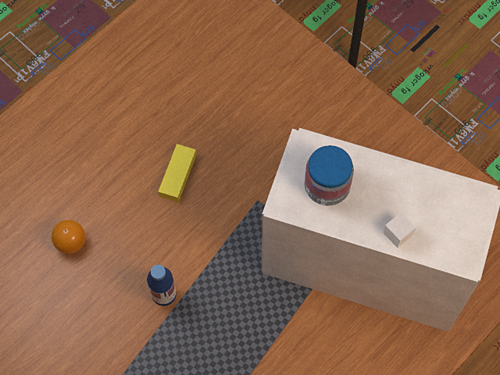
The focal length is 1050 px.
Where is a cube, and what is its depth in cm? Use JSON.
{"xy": [399, 230], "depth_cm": 196.2}
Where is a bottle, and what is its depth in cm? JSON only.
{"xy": [161, 285], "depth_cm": 219.6}
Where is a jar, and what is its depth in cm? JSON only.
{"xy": [329, 175], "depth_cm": 194.6}
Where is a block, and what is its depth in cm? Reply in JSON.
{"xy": [177, 173], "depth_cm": 239.9}
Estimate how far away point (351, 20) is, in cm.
339.1
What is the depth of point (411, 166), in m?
2.057
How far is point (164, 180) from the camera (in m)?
2.391
